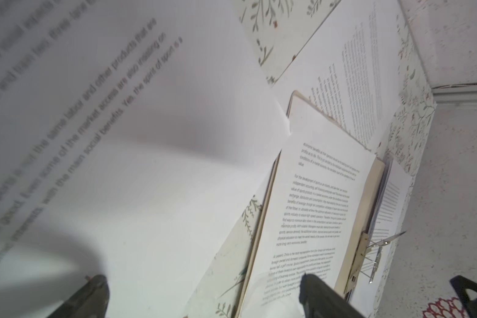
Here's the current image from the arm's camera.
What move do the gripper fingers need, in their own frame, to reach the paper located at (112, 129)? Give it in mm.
42 left, 61 up, 29 forward

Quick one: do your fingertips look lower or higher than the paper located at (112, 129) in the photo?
lower

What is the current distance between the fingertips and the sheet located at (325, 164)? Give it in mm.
185

